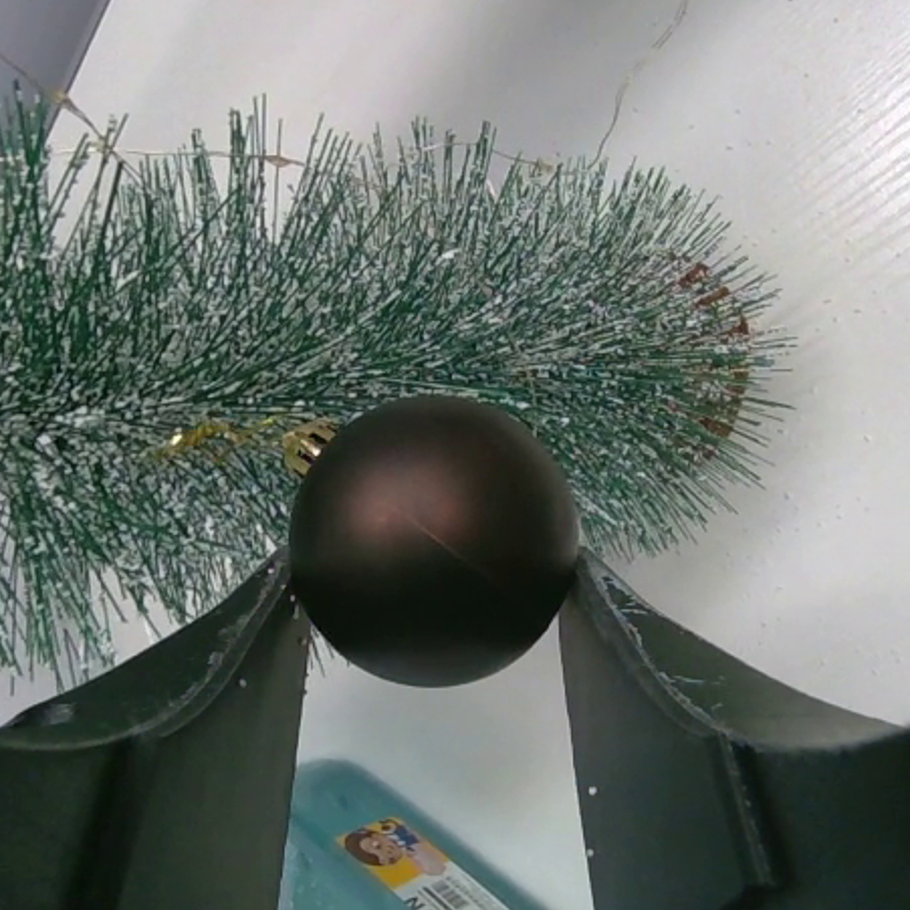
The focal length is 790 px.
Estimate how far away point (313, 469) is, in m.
0.133
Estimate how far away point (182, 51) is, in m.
0.527
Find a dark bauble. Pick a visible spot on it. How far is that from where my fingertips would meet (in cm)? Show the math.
Where the fingertips would meet: pixel (440, 561), depth: about 14.9 cm
Dark bauble: pixel (434, 537), depth: about 12.0 cm
Forward = object depth - fingertip depth = 12.0 - 14.9 = -2.9 cm
Right of the fingertips: about -0.1 cm
Down from the fingertips: about -0.7 cm
Distance = sqrt(forward^2 + right^2 + down^2) = sqrt((-2.9)^2 + (-0.1)^2 + (-0.7)^2) = 3.0 cm
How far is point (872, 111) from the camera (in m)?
0.265
